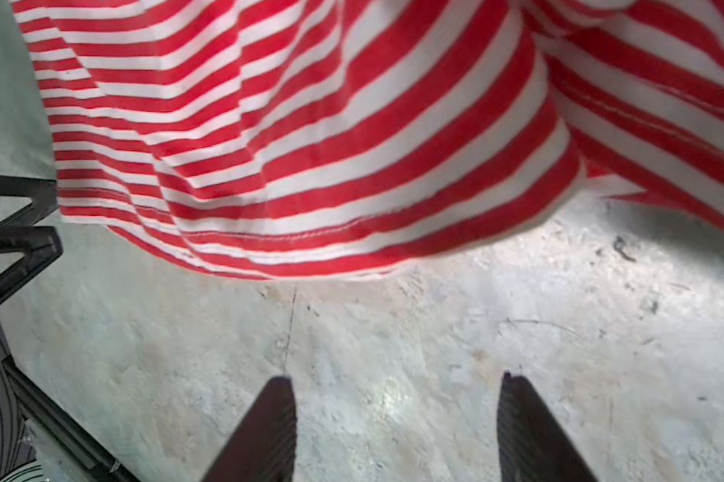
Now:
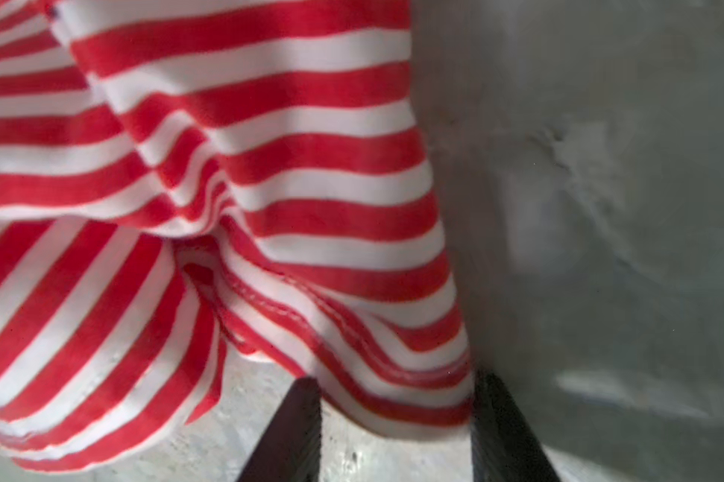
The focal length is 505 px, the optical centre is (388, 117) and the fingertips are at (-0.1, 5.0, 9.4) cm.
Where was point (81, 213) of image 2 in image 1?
out of view
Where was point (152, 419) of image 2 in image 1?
[529, 204]
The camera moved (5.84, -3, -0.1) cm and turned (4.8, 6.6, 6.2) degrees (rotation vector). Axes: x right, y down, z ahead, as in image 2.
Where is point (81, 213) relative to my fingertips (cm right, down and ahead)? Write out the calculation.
In image 1: out of view, so can't triangulate
Estimated depth ≈ 7.9 cm
Right of the camera = (x − centre x) × depth / focal length = (81 − 388) × 7.9 / 505 = -4.8 cm
Down from the camera = (y − centre y) × depth / focal length = (213 − 117) × 7.9 / 505 = 1.5 cm
From the fingertips = (right, down, depth) − fingertips = (-4.8, 1.5, 7.9) − (-0.1, 5.0, 9.4) = (-4.7, -3.5, -1.5) cm
Is that point where the fingertips would close? no
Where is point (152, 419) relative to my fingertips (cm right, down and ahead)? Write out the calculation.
In image 1: (529, 204)
Lens distortion: small
Corrected for the turn = (529, 204) rotated by (-4.8, -6.6, -6.2) degrees = (481, 233)
Disparity in x = 481 − 152 = 329 px
Pixels from centre = 481 − 388 = 93 px
Depth = (focal length × move right − pixels from centre × move ahead) / disparity = (505 × 5.84 − 93 × (-0.1)) / 329 = (2949.2 − (-9.3)) / 329 = 2958.5 / 329 = 9.0 cm
Right of the camera ≈ -4.2 cm
Down from the camera ≈ 5.1 cm
From the fingertips = (right, down, depth) − fingertips = (-4.2, 5.1, 9.0) − (-0.1, 5.0, 9.4) = (-4.1, 0.1, -0.4) cm
Is that point where the fingertips would close? maybe
